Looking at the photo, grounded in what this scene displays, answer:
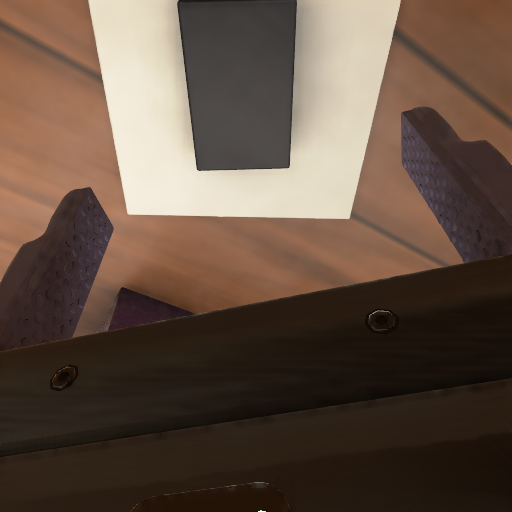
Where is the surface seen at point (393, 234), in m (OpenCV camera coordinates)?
(0.131, -0.021, 0.394)

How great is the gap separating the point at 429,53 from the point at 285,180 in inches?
5.42

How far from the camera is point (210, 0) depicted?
0.783 feet

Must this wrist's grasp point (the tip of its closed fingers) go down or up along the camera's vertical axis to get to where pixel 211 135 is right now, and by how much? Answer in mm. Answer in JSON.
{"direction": "up", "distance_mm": 55}

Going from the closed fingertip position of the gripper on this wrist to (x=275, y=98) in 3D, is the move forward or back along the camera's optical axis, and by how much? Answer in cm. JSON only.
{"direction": "forward", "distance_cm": 12.5}

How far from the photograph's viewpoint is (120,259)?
0.40 m

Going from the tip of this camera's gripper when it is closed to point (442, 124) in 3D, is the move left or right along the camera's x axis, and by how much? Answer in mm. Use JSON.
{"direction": "right", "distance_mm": 59}

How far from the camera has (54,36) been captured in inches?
10.85

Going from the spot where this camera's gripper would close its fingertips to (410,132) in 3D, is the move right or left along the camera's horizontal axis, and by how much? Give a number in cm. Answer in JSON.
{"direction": "right", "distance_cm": 5.3}

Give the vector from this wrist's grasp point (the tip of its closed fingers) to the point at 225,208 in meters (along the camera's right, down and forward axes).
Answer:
(-0.023, -0.012, 0.214)

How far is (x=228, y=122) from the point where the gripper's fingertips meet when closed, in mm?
150

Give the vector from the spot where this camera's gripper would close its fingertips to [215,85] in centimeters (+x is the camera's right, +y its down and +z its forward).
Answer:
(-2.2, -8.2, 11.9)

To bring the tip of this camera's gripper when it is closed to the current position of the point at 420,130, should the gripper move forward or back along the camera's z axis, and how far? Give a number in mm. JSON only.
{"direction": "back", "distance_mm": 26}

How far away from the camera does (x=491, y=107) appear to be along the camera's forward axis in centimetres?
31.7

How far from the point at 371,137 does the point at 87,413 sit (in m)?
0.32

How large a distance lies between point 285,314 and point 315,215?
0.31 meters

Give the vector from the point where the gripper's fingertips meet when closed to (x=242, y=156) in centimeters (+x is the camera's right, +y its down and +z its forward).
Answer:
(-0.6, -4.3, 15.2)

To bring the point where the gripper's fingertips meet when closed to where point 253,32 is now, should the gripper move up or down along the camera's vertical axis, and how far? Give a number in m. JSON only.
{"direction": "up", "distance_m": 0.106}

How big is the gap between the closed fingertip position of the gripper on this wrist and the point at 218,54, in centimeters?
14.5

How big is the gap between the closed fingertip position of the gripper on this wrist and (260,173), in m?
0.20
